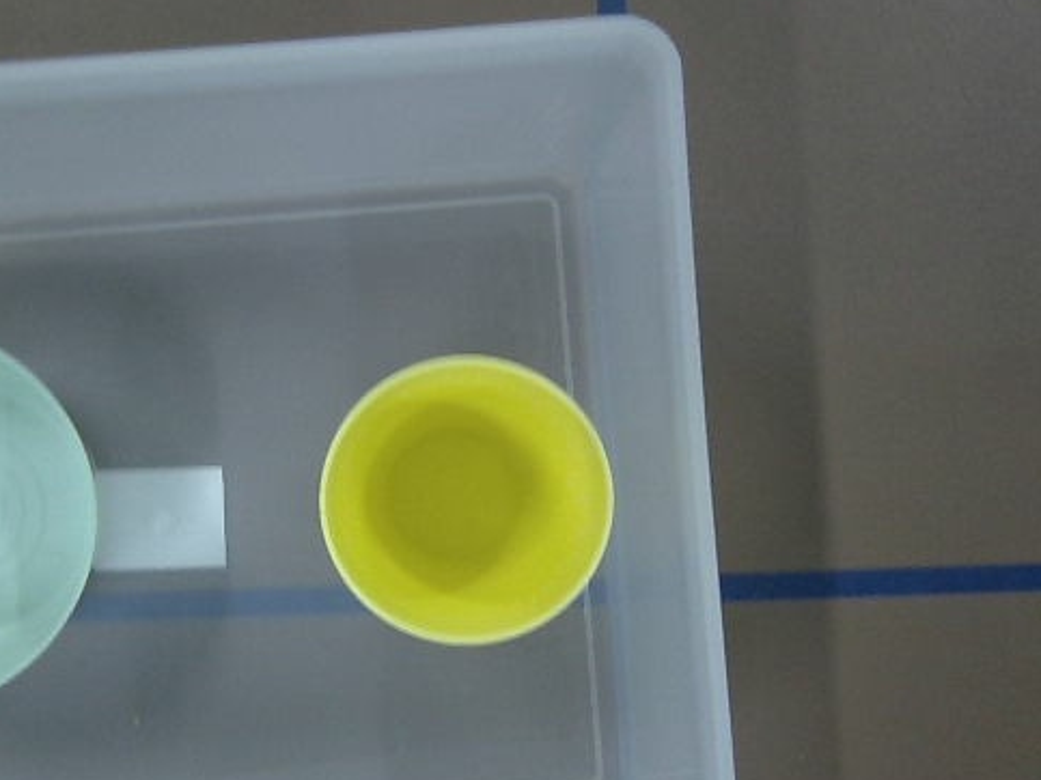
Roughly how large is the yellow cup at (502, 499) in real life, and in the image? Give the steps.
True span ≈ 7.7 cm
Endpoints: (320, 499), (613, 499)
Span in the image = 613 - 320 = 293 px
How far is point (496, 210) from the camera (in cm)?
34.2
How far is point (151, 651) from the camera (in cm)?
34.1
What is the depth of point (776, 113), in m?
0.344
